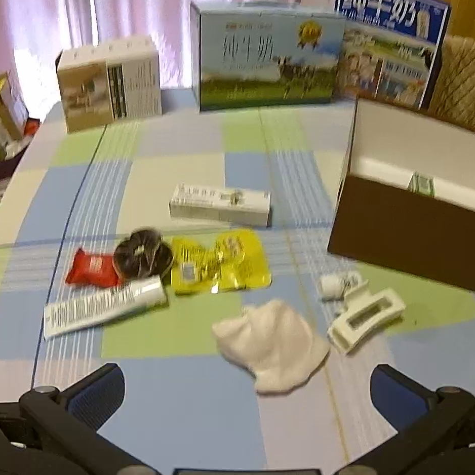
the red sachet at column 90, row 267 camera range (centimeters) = 39.4
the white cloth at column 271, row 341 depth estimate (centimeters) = 31.7
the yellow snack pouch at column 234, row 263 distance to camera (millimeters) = 421
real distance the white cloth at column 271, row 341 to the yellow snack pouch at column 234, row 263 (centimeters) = 13.0
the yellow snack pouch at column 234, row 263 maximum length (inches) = 4.1
